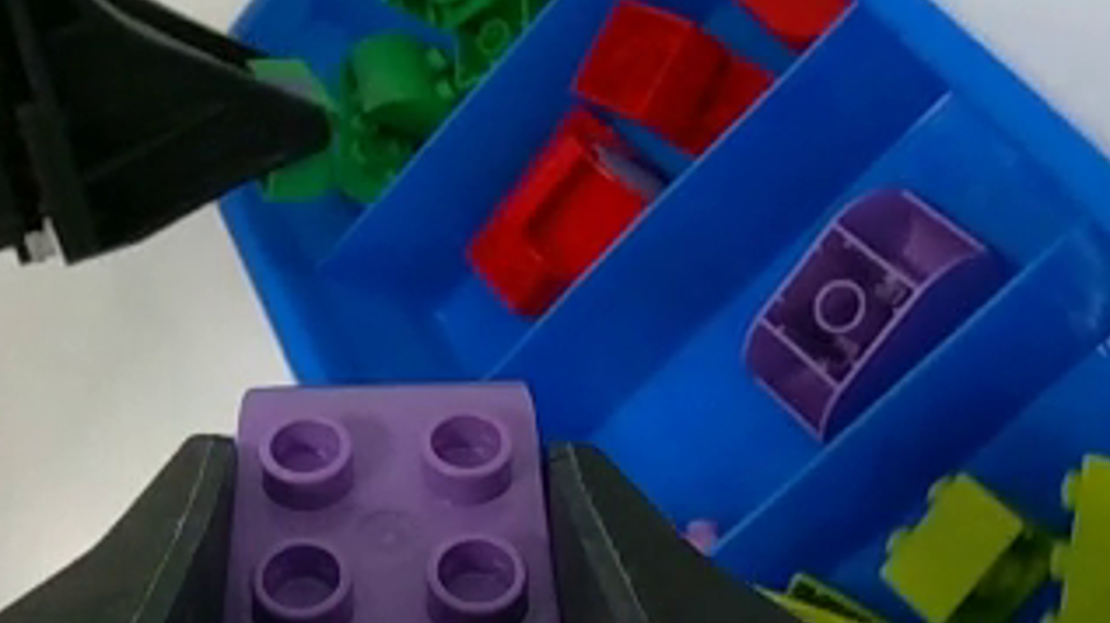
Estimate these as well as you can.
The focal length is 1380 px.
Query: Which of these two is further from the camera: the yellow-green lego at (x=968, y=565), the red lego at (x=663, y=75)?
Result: The red lego.
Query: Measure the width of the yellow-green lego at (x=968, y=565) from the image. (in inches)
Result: 1.2 inches.
